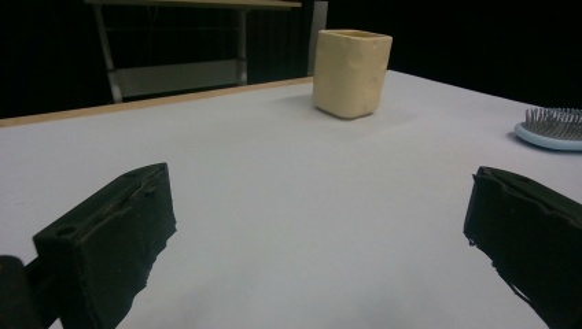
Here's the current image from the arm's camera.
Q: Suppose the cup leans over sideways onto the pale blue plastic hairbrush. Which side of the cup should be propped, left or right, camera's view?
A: Right
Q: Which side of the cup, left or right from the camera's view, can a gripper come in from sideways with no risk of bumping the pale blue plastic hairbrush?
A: Left
